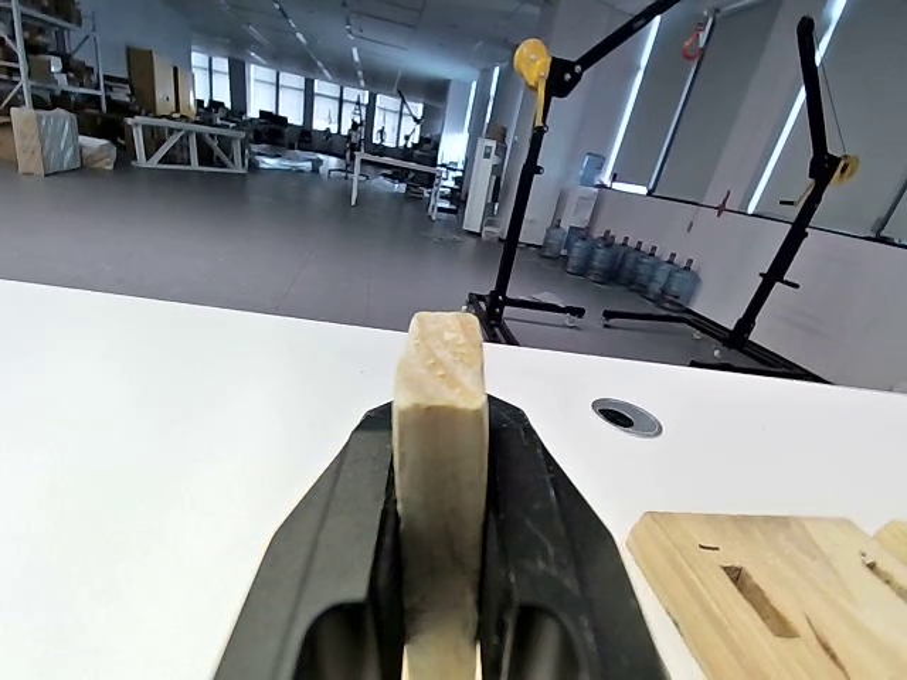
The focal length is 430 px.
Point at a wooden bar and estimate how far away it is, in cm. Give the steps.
Position in the image: (441, 412)
Edges: (396, 495), (485, 495)
Apparent size = 485 − 396 = 89 px
Physical size ≈ 1.3 cm
Distance = focal length × physical size ÷ apparent size = 430 × 1.3 ÷ 89 = 6.3 cm
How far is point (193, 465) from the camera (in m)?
0.23
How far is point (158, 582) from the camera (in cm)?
17.2
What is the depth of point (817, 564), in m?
0.21
